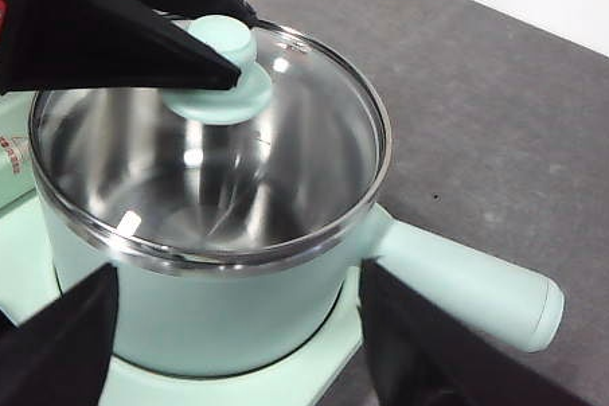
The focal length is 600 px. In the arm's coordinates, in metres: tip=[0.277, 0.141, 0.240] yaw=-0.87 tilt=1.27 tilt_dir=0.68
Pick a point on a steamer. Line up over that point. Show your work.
Steamer: at (215, 315)
Where the gripper would land: below the image
Error right in the image ~ -0.003 m
Error up in the image ~ 0.066 m
Image right, in the arm's axes = (cos(yaw), sin(yaw)) = (cos(-0.87), sin(-0.87)) = (0.645, -0.764)
Image up, in the arm's axes = (-sin(yaw), cos(yaw)) = (0.764, 0.645)
Move = error right * image right + error up * image up = -0.003 * (0.645, -0.764) + 0.066 * (0.764, 0.645) = (0.048, 0.045) m
Target = tip + move = (0.277, 0.141) + (0.048, 0.045) = (0.325, 0.186) m
Distance to move = sqrt(0.048**2 + 0.045**2) = 0.066 m
Lined up already (within 0.02 m)? 0.066 >= 0.02, so no
